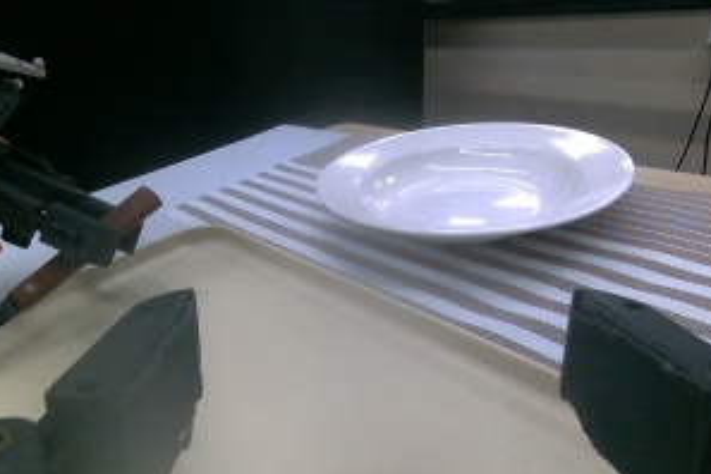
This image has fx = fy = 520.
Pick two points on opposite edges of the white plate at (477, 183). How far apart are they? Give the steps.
Actual size ≈ 19.9 cm
Edge pixels: (319, 191), (632, 174)
Apparent size = sqrt((632 - 319)^2 + (191 - 174)^2) = 313 px
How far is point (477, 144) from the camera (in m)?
0.431
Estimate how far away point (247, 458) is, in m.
0.209
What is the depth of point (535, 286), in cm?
29.0
